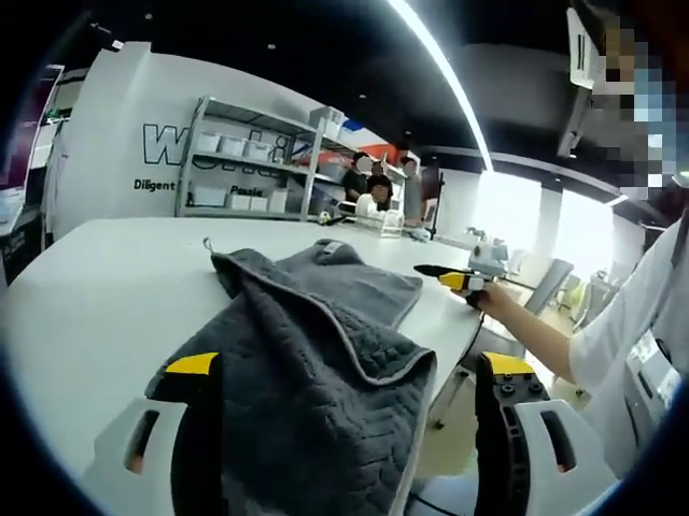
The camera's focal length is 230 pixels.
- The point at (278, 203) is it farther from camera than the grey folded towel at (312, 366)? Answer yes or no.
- Yes.
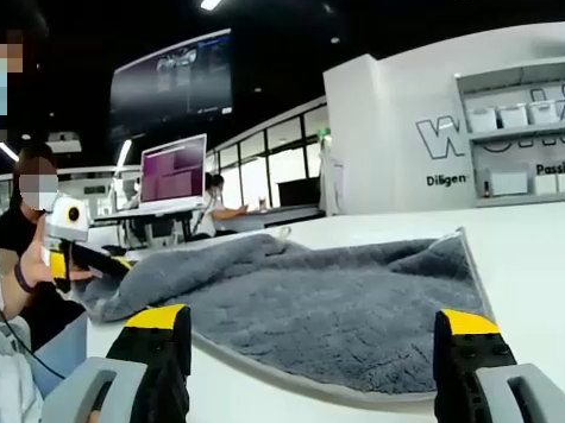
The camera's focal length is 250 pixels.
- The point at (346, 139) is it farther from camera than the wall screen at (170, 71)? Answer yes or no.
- Yes.
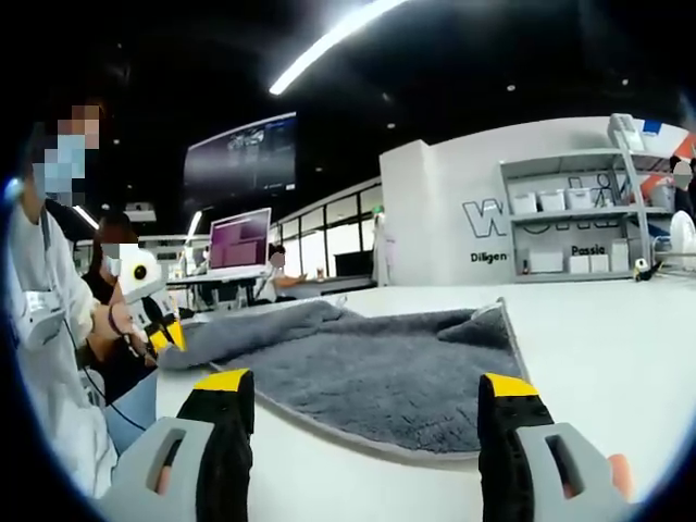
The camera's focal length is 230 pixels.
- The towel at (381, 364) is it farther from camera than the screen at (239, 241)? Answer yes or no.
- No.
